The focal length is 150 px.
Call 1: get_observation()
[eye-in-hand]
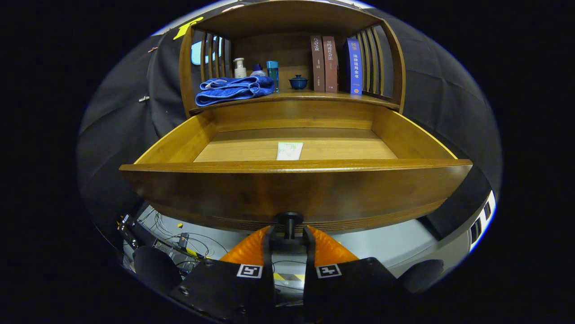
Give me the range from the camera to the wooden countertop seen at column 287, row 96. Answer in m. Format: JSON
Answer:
{"result_m": 0.275}
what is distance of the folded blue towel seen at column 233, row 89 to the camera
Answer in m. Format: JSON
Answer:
{"result_m": 0.268}
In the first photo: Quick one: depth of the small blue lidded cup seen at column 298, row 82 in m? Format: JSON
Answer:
{"result_m": 0.436}
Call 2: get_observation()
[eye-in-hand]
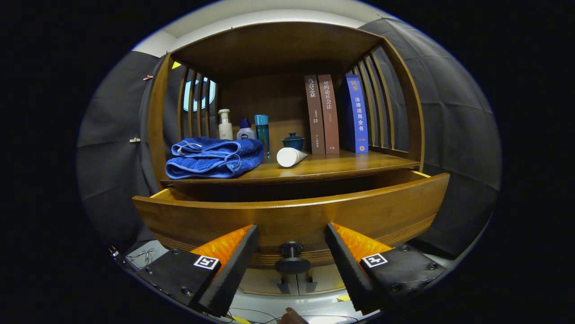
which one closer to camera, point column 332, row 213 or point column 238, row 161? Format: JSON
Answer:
{"result": "point column 332, row 213"}
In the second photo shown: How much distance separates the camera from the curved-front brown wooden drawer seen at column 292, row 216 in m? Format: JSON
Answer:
{"result_m": 0.133}
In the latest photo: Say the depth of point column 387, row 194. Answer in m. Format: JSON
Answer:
{"result_m": 0.132}
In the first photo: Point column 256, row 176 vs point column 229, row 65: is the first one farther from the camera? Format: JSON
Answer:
{"result": false}
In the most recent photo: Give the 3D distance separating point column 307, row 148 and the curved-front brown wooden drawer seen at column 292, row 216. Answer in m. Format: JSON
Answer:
{"result_m": 0.421}
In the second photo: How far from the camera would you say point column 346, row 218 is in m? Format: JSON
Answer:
{"result_m": 0.136}
